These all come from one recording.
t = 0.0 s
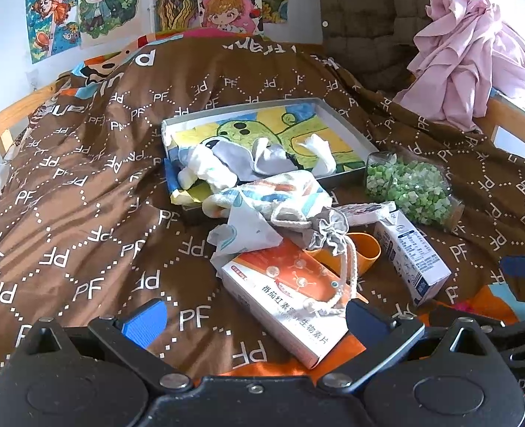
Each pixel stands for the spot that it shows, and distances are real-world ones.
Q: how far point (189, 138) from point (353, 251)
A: Approximately 38.3 cm
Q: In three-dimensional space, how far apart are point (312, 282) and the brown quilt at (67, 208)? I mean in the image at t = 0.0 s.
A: Approximately 30.5 cm
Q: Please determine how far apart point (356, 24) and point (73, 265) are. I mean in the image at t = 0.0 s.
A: Approximately 91.4 cm
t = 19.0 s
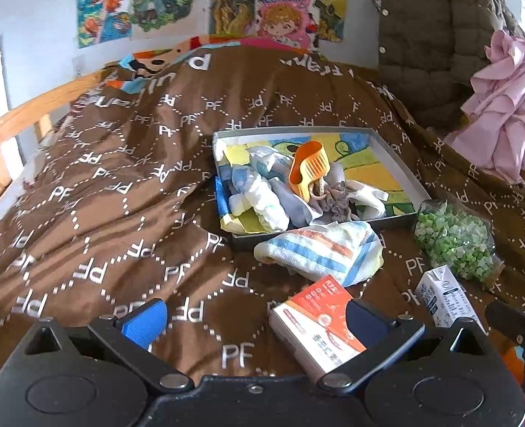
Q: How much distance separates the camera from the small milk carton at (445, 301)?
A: Approximately 25.7 cm
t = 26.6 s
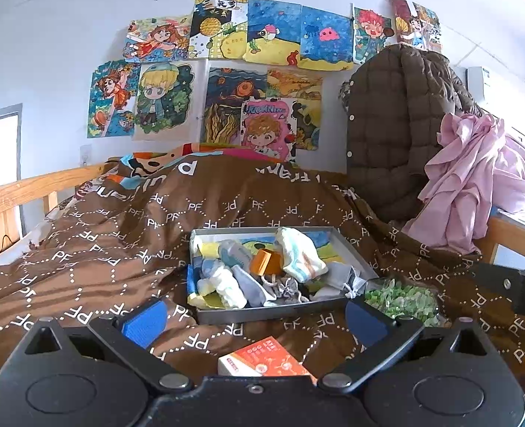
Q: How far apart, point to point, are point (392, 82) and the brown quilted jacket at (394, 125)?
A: Approximately 15.4 cm
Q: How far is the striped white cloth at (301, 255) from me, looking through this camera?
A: Approximately 47.1 cm
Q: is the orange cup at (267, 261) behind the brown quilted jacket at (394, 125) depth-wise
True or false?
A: False
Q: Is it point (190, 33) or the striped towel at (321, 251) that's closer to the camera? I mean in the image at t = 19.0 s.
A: The striped towel at (321, 251)
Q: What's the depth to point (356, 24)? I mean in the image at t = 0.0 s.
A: Approximately 67.5 cm
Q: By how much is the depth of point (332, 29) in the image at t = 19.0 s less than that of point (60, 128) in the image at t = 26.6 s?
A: 15.0 cm
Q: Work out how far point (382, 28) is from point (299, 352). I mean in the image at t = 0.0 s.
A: Approximately 85.0 cm
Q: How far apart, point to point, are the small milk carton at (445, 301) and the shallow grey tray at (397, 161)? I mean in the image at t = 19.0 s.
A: Approximately 32.5 cm
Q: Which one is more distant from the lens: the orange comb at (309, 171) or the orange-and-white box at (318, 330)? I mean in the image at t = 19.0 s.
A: The orange comb
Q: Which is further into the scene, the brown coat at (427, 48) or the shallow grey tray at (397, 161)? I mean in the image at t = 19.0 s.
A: The brown coat
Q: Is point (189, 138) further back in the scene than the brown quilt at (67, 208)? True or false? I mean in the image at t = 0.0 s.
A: True
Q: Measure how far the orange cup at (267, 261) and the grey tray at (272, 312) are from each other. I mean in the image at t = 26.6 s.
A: Approximately 8.3 cm
